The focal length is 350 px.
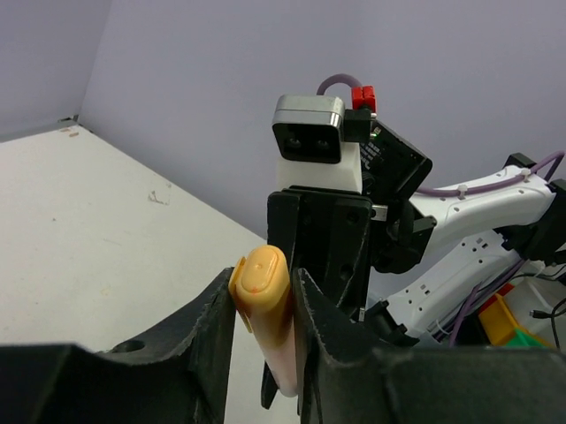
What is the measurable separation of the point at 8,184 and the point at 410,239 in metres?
0.608

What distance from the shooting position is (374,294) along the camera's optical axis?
87.8cm

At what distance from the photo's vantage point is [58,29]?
0.640 metres

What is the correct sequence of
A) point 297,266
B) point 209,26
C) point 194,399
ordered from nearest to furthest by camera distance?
1. point 194,399
2. point 297,266
3. point 209,26

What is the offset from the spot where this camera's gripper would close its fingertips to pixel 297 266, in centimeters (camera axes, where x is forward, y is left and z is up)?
(7.3, -1.4, -0.9)

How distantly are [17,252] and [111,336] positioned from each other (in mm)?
177

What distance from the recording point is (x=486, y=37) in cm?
62.5

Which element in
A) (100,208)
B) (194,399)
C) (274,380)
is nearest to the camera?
(194,399)

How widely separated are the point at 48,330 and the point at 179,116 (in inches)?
21.04

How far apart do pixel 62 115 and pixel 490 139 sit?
93.4 centimetres

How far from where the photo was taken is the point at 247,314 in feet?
0.375

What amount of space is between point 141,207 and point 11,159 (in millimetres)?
222

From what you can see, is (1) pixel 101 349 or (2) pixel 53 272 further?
(2) pixel 53 272

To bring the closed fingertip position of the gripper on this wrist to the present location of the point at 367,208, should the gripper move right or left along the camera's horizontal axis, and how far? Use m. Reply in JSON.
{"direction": "right", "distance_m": 0.055}

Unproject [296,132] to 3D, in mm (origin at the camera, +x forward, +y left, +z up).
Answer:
(206, -5, 49)

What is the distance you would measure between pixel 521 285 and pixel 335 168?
0.812 metres

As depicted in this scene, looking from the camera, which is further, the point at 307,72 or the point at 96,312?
the point at 307,72

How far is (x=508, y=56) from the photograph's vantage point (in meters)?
0.631

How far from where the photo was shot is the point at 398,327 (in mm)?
523

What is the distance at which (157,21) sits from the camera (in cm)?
72.1

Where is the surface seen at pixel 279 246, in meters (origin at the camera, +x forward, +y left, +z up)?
(0.218, 0.005, -0.020)

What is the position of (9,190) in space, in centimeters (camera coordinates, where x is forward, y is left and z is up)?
(53.5, 43.8, 3.8)

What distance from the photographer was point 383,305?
21.65 inches

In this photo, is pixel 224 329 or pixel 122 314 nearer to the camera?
pixel 224 329

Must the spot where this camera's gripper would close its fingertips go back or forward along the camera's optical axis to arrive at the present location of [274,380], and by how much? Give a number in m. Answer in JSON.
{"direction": "forward", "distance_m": 0.028}

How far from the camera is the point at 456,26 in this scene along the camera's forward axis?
0.626 m

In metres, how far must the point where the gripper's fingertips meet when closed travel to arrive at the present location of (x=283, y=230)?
0.071
